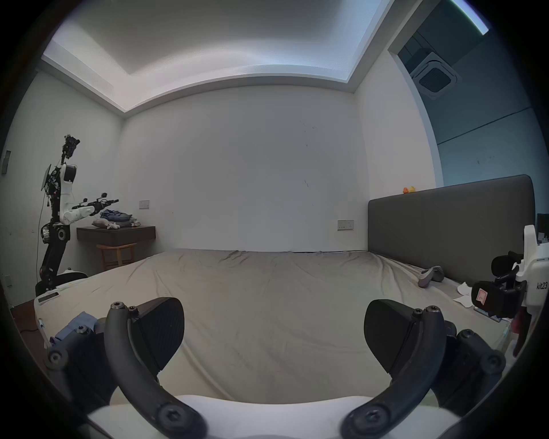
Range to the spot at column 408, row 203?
87.0 centimeters from the camera.
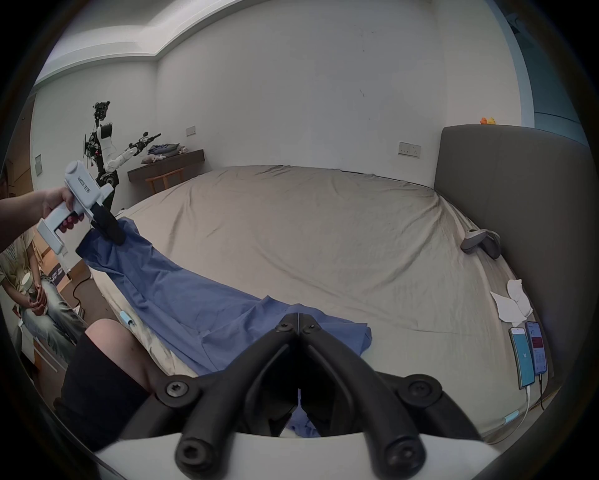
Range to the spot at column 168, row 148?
140.4 centimeters from the camera.
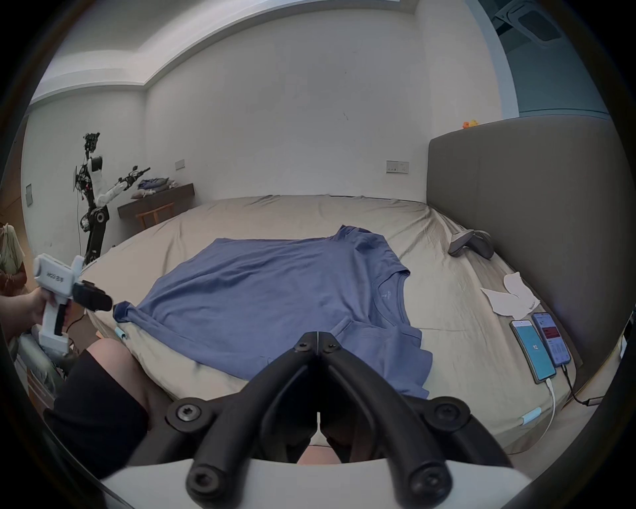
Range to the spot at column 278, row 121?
126.0 centimeters from the camera.
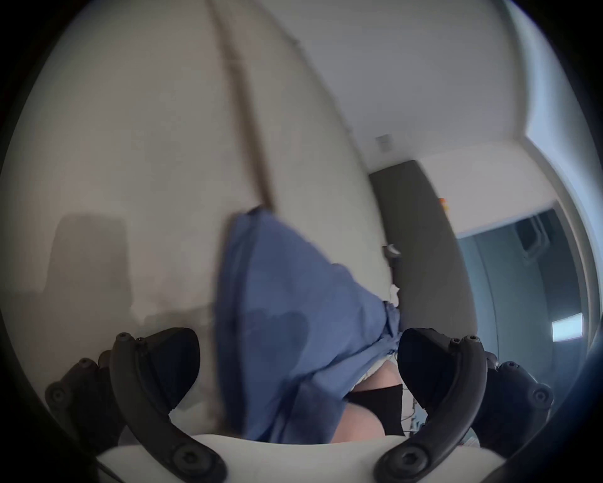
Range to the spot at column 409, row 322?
83.1 centimeters from the camera.
